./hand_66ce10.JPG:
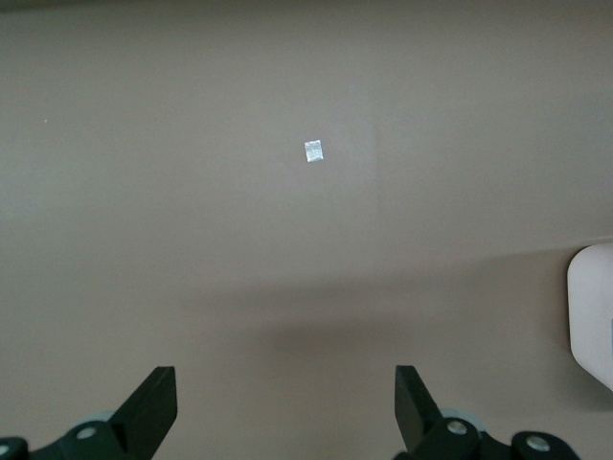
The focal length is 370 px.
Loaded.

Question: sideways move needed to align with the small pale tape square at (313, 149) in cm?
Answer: Best guess: 1.6 cm right.

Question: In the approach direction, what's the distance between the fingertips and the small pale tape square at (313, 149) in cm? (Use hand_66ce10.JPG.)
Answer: Around 39.8 cm to go.

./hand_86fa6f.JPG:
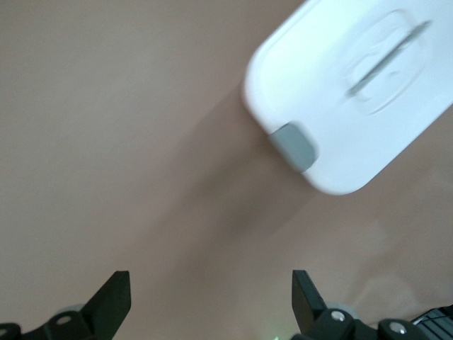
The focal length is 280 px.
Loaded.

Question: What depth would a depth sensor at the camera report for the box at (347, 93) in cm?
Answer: About 34.1 cm from the camera.

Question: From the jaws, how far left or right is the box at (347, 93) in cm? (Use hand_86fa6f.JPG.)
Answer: Approximately 15.8 cm right.

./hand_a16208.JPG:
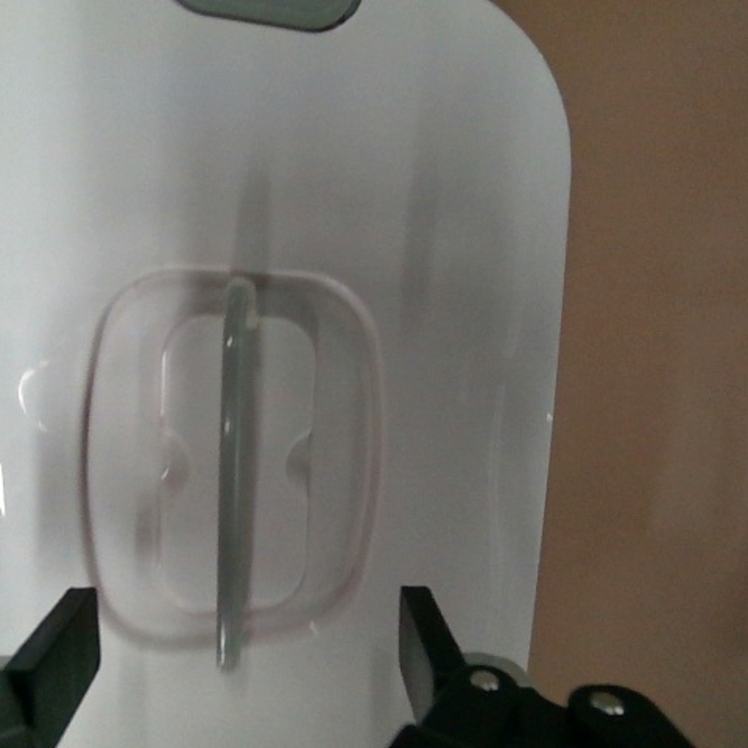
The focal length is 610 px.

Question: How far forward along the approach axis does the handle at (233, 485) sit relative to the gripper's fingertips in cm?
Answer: About 6.8 cm, forward only.

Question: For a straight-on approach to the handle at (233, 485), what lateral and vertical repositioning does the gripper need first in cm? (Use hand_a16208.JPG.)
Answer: The offset is 1.0 cm left and 1.6 cm up.

